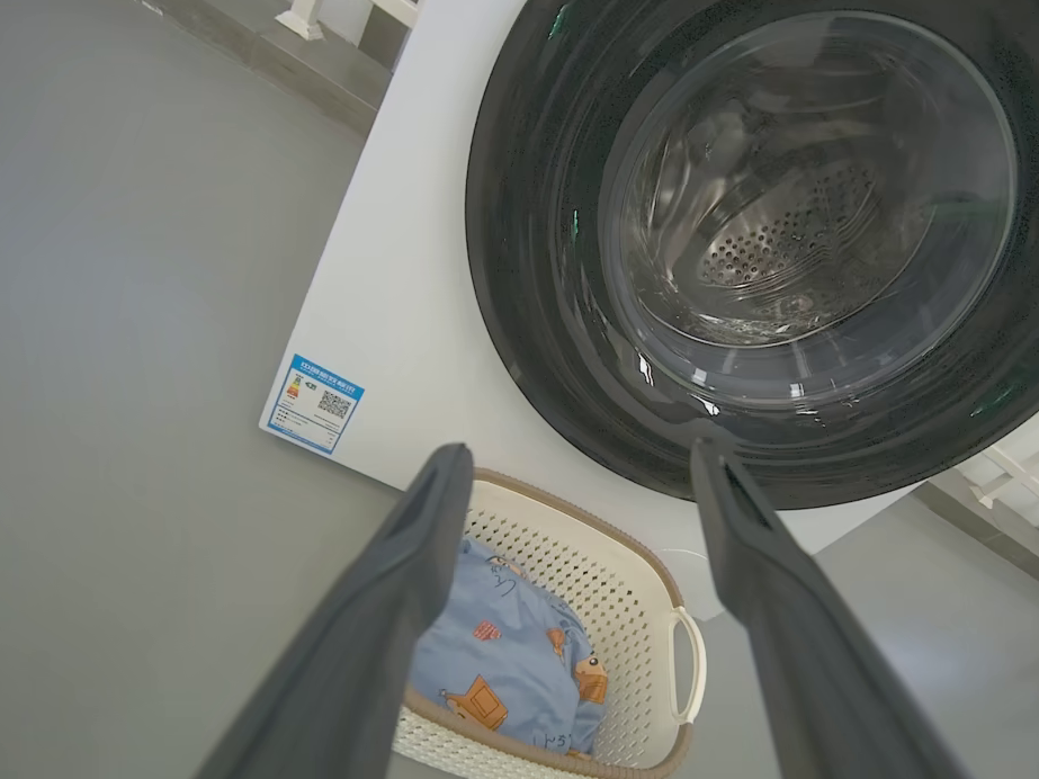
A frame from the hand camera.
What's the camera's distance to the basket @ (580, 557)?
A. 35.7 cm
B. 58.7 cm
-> B
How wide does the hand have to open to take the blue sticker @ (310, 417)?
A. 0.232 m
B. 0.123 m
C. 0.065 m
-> C
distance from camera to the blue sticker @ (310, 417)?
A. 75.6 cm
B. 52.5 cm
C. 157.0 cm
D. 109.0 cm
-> B
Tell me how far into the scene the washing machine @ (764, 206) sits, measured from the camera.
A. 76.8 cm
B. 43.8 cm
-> B
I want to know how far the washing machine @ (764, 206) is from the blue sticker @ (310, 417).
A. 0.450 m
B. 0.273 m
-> A
